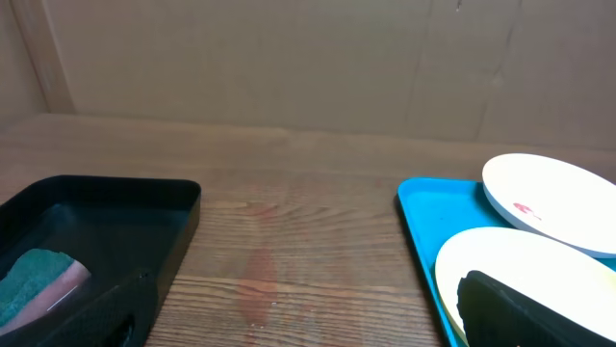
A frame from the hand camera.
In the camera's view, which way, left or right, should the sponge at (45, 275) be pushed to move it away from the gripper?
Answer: Left
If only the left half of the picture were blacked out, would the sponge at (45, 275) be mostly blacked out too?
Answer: Yes
